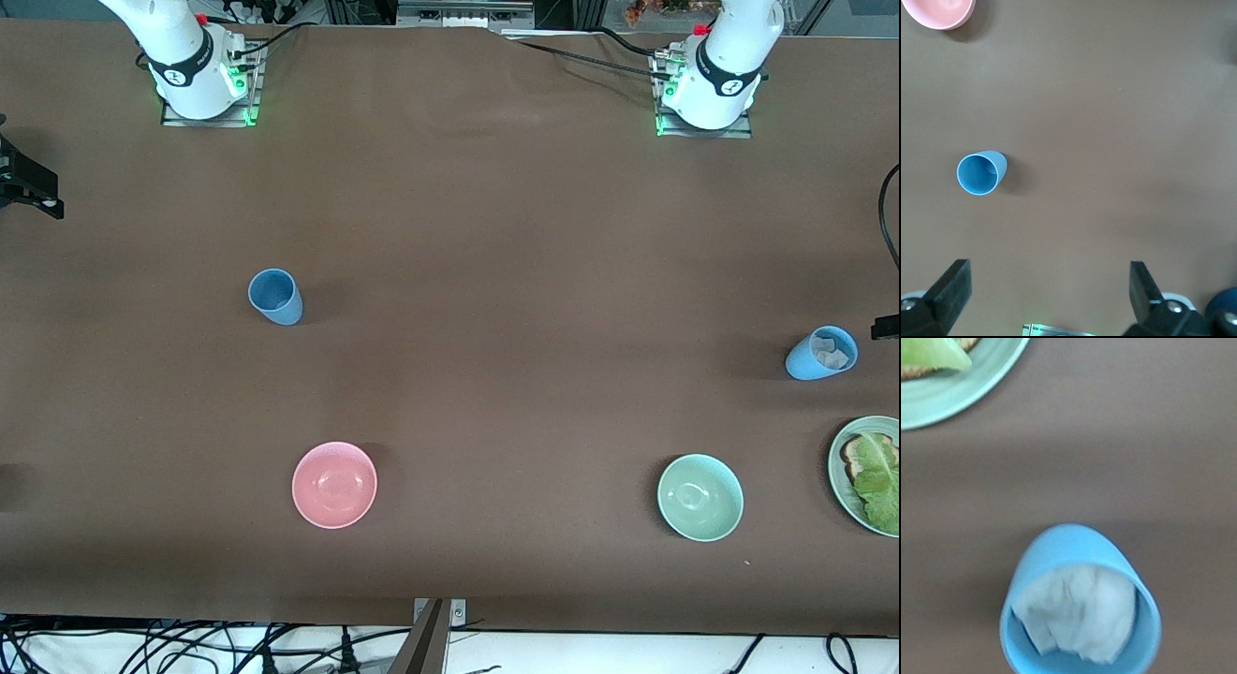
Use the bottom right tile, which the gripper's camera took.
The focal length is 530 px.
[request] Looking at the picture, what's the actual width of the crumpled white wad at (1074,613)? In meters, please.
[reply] approx. 0.068 m
